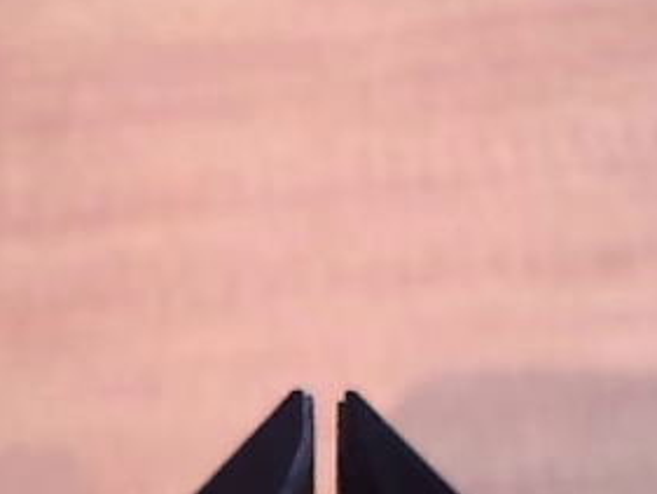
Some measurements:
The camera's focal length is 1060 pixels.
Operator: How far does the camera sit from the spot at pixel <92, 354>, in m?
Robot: Roughly 0.191 m from the viewpoint.
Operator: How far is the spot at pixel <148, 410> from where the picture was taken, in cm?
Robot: Approximately 18.7 cm.
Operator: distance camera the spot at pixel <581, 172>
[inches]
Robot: Maybe 8.5 in.
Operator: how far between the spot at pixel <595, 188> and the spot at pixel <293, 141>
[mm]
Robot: 61 mm or so.
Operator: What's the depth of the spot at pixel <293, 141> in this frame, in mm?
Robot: Estimated at 214 mm.
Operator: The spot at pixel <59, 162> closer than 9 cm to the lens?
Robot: No
